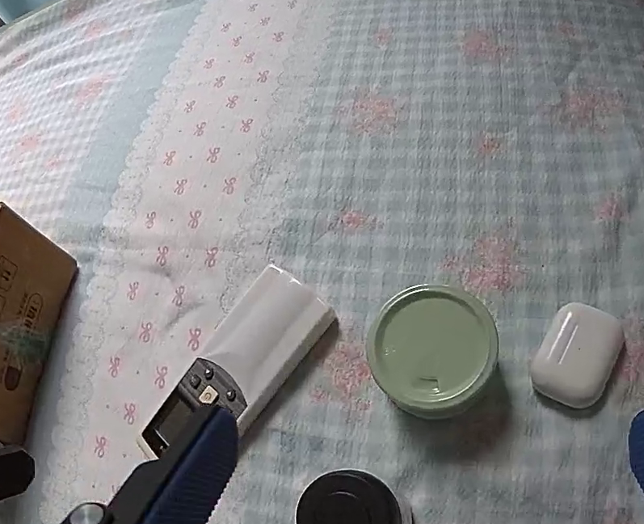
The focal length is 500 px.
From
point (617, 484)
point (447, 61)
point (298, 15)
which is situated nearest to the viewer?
point (617, 484)

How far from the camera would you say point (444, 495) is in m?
0.25

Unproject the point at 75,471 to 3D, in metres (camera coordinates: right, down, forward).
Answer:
(-0.196, 0.152, 0.321)

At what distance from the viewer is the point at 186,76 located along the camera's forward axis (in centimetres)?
48.0

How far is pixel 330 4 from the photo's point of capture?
47.6 cm

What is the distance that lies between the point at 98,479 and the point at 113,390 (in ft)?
0.22

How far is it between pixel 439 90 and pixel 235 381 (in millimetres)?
266

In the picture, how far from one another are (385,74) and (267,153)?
0.12 metres

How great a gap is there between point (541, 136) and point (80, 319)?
0.39 meters

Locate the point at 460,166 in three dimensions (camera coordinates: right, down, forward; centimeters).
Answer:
(9.6, -6.8, 33.7)

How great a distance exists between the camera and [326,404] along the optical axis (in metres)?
0.29

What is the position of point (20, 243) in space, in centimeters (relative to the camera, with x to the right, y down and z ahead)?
(-24.2, -1.5, 34.0)

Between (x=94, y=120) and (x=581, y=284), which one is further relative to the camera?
(x=94, y=120)

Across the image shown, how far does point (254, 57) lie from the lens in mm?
461

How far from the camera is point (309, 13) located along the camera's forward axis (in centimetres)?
47.6

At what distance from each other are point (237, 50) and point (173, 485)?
0.47 meters

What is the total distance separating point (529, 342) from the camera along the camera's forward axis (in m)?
0.27

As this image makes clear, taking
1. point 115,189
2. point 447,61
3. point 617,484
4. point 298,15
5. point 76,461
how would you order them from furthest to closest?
1. point 298,15
2. point 115,189
3. point 447,61
4. point 76,461
5. point 617,484

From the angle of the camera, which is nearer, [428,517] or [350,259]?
[428,517]

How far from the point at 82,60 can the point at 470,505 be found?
0.67m

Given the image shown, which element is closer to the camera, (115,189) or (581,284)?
(581,284)

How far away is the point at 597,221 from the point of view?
288mm

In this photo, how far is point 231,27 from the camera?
1.642 ft
